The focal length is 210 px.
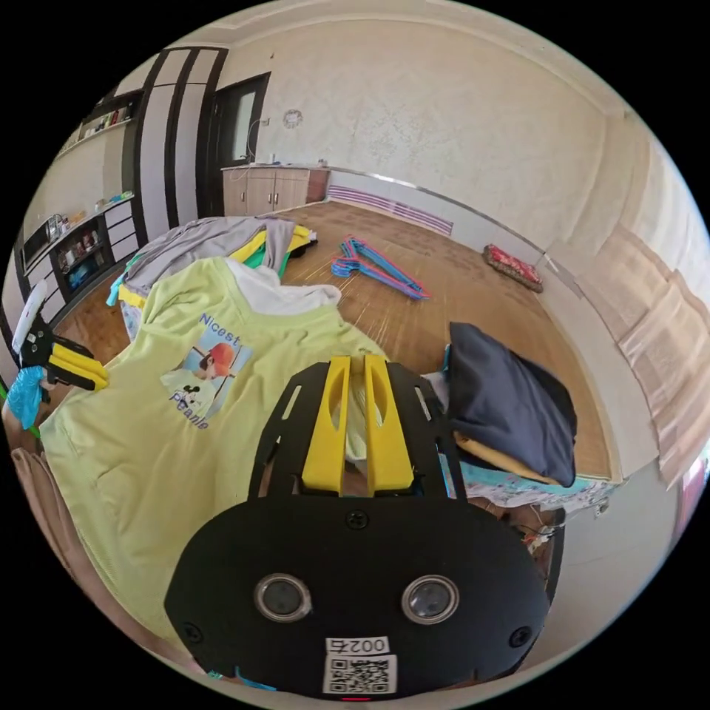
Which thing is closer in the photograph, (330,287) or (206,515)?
(206,515)

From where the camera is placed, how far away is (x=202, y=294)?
0.437 metres

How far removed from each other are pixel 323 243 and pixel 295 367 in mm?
811

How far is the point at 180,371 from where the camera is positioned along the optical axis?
349 mm

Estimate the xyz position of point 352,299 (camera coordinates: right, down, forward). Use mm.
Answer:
(-17, -190, 650)

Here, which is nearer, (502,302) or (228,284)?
(228,284)

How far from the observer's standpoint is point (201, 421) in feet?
1.024

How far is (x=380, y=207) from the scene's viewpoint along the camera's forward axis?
1.919 m

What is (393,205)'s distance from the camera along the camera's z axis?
1873 mm

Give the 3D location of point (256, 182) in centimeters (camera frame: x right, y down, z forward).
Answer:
(-112.8, -195.4, 164.0)

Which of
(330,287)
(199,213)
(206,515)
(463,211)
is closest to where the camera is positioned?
(206,515)

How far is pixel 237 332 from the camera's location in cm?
42.0

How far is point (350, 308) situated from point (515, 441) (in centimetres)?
53.1

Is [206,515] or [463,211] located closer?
[206,515]

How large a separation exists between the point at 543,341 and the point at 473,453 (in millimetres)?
1046

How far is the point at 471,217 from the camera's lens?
169.5 cm

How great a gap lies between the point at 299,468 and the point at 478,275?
5.305 ft

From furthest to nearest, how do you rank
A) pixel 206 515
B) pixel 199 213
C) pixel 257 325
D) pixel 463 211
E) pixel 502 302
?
pixel 199 213
pixel 463 211
pixel 502 302
pixel 257 325
pixel 206 515

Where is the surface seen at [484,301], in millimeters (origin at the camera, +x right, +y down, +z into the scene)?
(672, -303, 960)

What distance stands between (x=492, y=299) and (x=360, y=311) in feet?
2.914

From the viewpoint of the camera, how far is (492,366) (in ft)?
1.254

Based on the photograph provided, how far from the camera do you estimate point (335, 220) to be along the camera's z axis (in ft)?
4.525

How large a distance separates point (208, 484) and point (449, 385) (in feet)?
1.669
